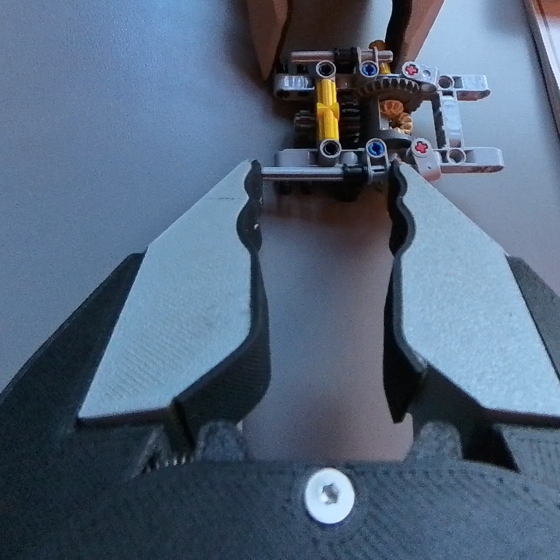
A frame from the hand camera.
* **distance from camera to the surface at [165, 357] (centimetres):** 7.7
* **estimated depth of the surface at [143, 392] (centimetres):** 7.2
* **closer: the surface at [426, 363] or the surface at [113, 39]:** surface at [426, 363]
* **the surface at [384, 186] distance from the surface at [426, 363] (centimetres):** 10.5
* **deeper object, the surface at [51, 194] vs the surface at [200, 453]:** surface at [51, 194]
* **point-to-point distance the surface at [113, 39]–the surface at [51, 194] (centimetres):** 6.3
